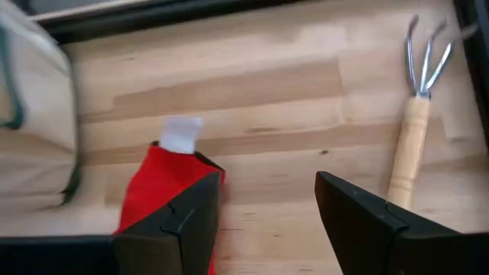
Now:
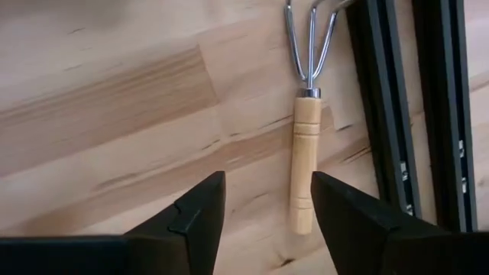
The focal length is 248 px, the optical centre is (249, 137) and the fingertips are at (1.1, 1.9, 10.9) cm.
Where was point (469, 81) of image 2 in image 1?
out of view
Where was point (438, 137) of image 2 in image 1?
out of view
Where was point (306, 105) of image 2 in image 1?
[415, 104]
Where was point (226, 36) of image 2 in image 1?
[357, 53]
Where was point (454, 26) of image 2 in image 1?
out of view
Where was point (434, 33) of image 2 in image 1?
out of view
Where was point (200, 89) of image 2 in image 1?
[331, 85]
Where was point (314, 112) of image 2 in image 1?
[421, 109]
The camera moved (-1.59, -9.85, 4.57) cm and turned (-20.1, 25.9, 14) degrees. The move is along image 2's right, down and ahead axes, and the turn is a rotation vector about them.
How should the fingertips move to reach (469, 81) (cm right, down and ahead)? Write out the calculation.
Match in image 1: out of view, so can't triangulate
Depth by eye: about 19.6 cm
Right of the camera: about 17.6 cm
Down from the camera: about -4.5 cm
From the fingertips = (right, down, depth) - fingertips = (17.6, -4.5, 19.6) - (1.1, 1.9, 10.9) = (16.5, -6.4, 8.7) cm
Between the fingers? no
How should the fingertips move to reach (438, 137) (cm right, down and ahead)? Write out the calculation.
Match in image 1: out of view, so can't triangulate
Depth by eye: about 19.9 cm
Right of the camera = (x - centre x) * depth / focal length = (438 - 249) * 19.9 / 248 = 15.2 cm
Down from the camera = (y - centre y) * depth / focal length = (137 - 137) * 19.9 / 248 = 0.0 cm
From the fingertips = (right, down, depth) - fingertips = (15.2, 0.0, 19.9) - (1.1, 1.9, 10.9) = (14.1, -1.9, 9.0) cm
Between the fingers? no
